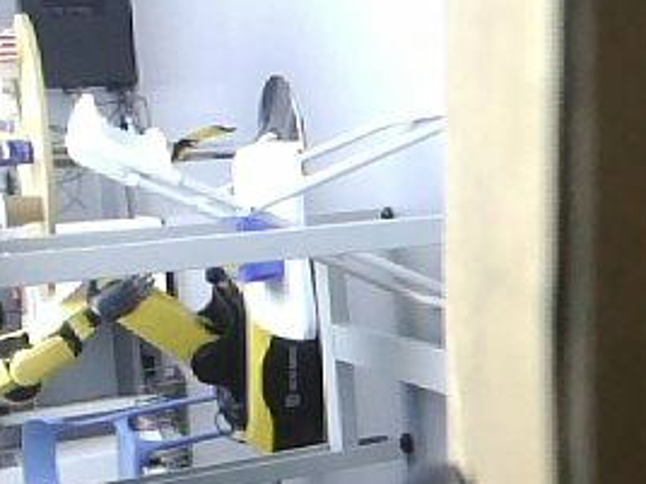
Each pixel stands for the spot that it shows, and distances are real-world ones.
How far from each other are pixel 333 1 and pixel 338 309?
869mm

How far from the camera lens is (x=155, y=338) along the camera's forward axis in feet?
11.711

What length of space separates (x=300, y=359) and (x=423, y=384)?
1.050 meters

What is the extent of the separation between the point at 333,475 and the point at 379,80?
1.153 m

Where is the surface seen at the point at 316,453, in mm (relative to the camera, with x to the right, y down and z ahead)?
(-13, 545, 3086)

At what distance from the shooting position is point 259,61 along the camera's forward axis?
3991 mm

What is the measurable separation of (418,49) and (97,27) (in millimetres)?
3387

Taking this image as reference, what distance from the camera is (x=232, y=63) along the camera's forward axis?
4303mm

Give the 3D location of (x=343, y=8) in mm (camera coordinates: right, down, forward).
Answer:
(57, -632, 3234)

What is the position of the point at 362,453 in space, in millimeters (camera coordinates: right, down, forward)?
(103, 546, 3072)

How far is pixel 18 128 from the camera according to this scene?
11.763 feet

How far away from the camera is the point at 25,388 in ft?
11.321

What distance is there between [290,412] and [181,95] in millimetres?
1937

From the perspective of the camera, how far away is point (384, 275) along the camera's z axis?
9.133 feet

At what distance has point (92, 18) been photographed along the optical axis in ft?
19.300

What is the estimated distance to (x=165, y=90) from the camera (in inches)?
207.81

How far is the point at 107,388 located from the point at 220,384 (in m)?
1.974

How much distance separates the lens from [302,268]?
2504mm
